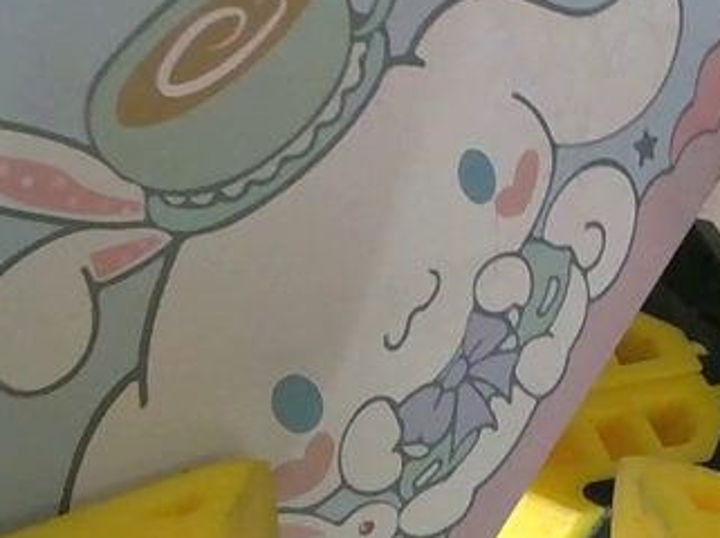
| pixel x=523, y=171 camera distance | 11 centimeters |
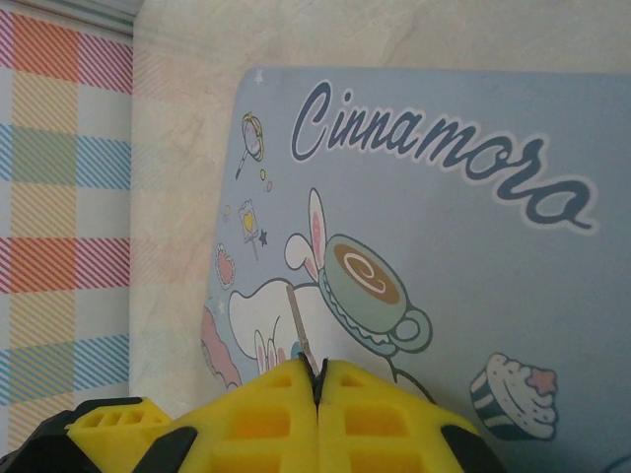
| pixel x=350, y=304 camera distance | 10 centimeters |
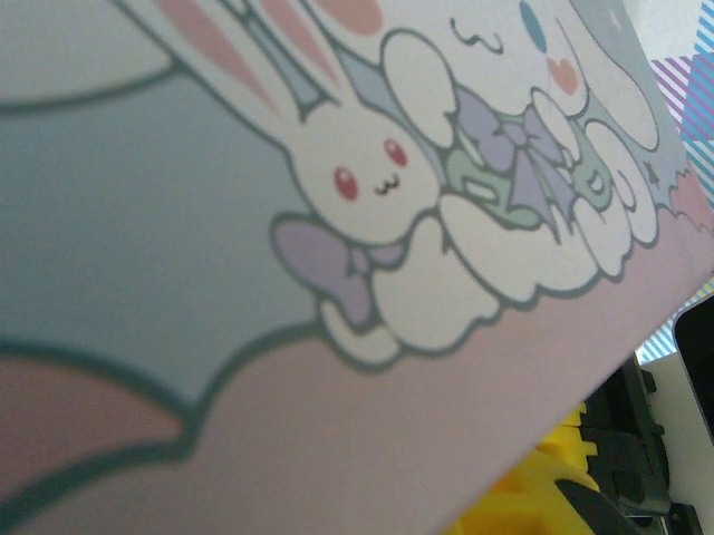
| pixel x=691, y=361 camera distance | 12 centimeters |
